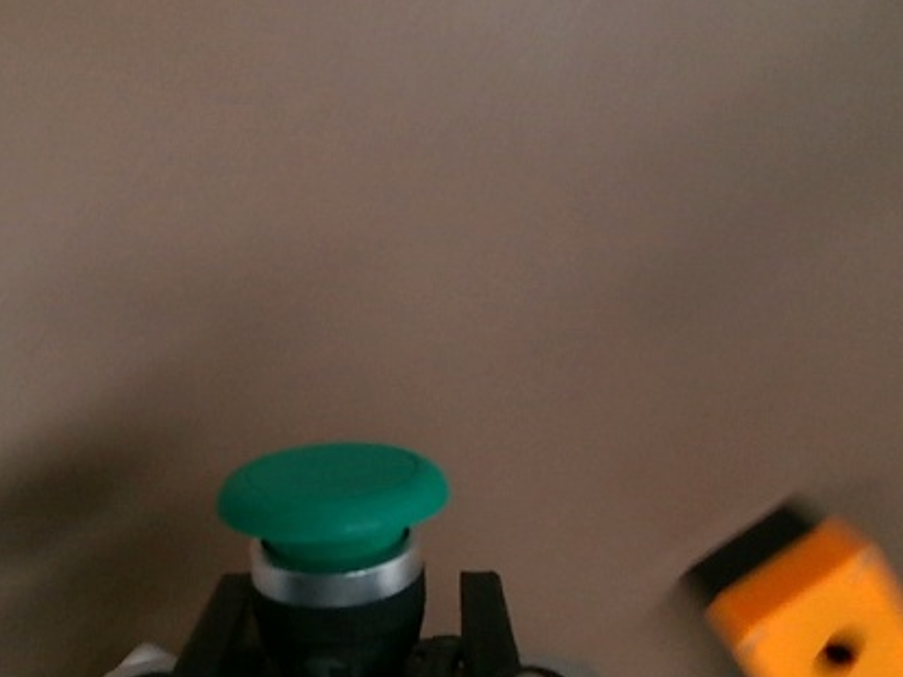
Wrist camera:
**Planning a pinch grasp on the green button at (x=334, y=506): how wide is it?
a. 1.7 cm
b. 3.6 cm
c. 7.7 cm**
b. 3.6 cm

